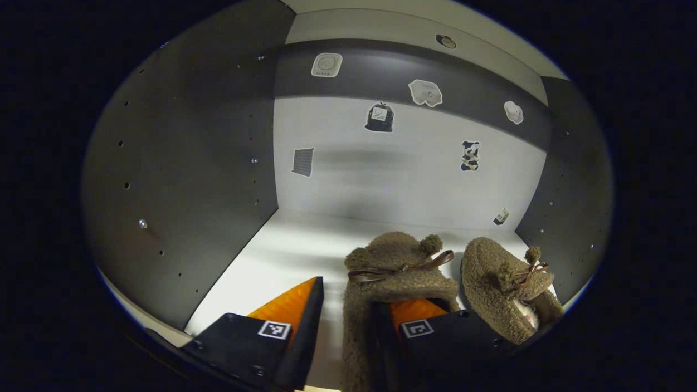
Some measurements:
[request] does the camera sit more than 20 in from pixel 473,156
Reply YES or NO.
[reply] NO
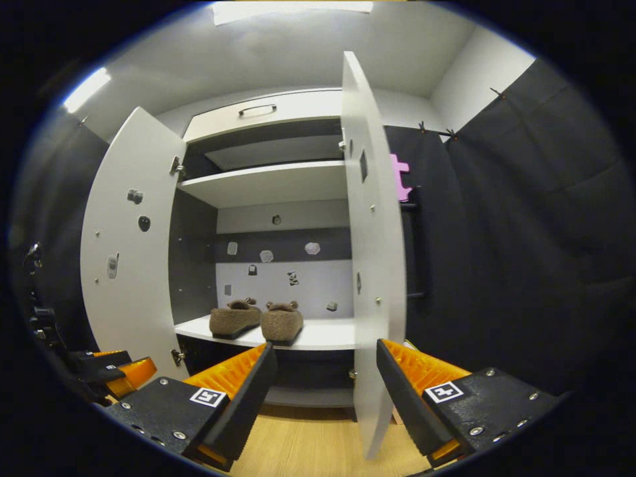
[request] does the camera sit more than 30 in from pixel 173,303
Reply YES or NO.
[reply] NO
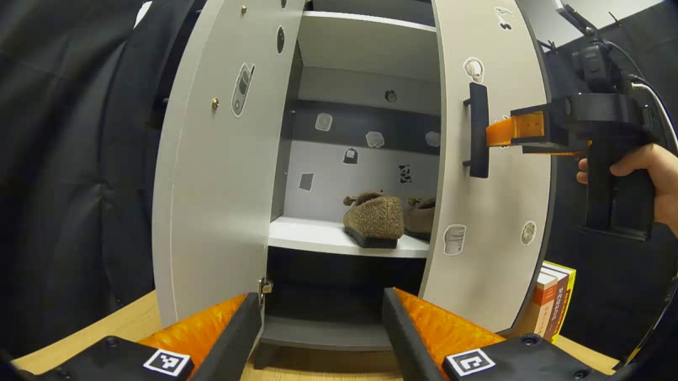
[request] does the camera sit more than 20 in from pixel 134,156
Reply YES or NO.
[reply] YES
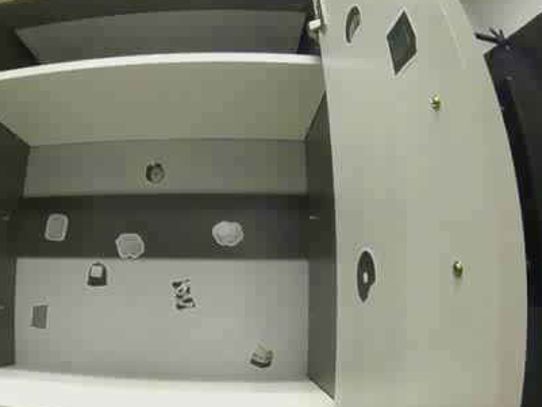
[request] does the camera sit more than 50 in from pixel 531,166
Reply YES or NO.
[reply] NO
